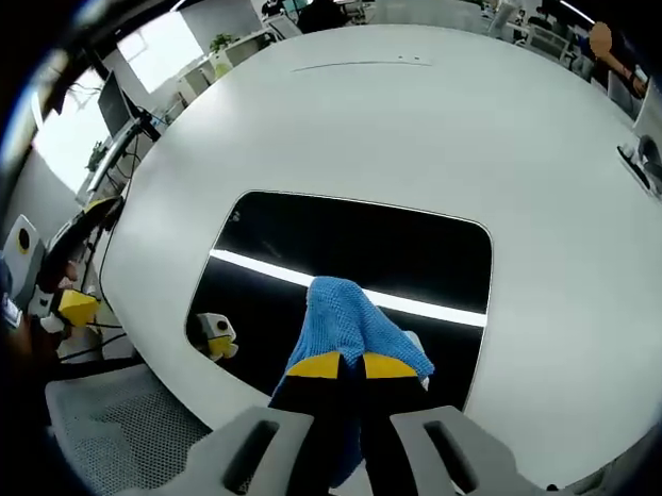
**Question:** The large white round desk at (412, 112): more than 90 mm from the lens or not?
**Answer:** Yep

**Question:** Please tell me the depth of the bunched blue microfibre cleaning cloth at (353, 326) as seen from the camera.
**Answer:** 116 mm

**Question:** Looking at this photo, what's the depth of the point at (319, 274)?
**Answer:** 159 mm

